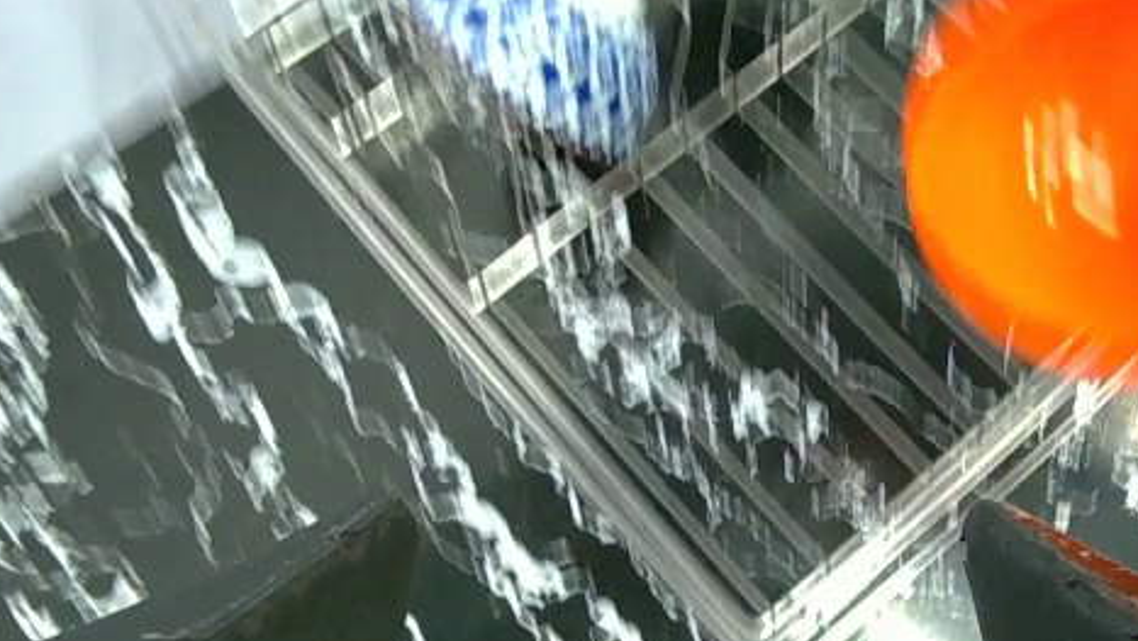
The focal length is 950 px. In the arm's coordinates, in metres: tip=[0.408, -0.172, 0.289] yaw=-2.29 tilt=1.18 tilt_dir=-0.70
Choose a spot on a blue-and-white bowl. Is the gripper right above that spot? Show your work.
Blue-and-white bowl: at (532, 6)
Going straight down, the gripper lands at: (712, 634)
Error right in the picture ≈ -0.071 m
Error up in the picture ≈ 0.224 m
Picture right, in the arm's axes = (cos(yaw), sin(yaw)) = (cos(-2.29), sin(-2.29)) = (-0.659, -0.752)
Picture up, in the arm's axes = (-sin(yaw), cos(yaw)) = (0.752, -0.659)
Move = error right × picture right + error up × picture up = -0.071 × (-0.659, -0.752) + 0.224 × (0.752, -0.659) = (0.215, -0.094) m
Target = tip + move = (0.408, -0.172) + (0.215, -0.094) = (0.623, -0.266) m
Distance to move = √(0.215² + (-0.094)²) = 0.235 m
Lined up (within 0.02 m)? 0.235 ≥ 0.02, so no
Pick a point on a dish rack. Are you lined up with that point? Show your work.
Dish rack: at (710, 322)
Going straight down, the gripper lands at: (712, 634)
Error right in the picture ≈ -0.003 m
Error up in the picture ≈ 0.143 m
Picture right, in the arm's axes = (cos(yaw), sin(yaw)) = (cos(-2.29), sin(-2.29)) = (-0.659, -0.752)
Picture up, in the arm's axes = (-sin(yaw), cos(yaw)) = (0.752, -0.659)
Move = error right × picture right + error up × picture up = -0.003 × (-0.659, -0.752) + 0.143 × (0.752, -0.659) = (0.110, -0.092) m
Target = tip + move = (0.408, -0.172) + (0.110, -0.092) = (0.518, -0.264) m
Distance to move = √(0.110² + (-0.092)²) = 0.143 m
Lined up (within 0.02 m)? 0.143 ≥ 0.02, so no
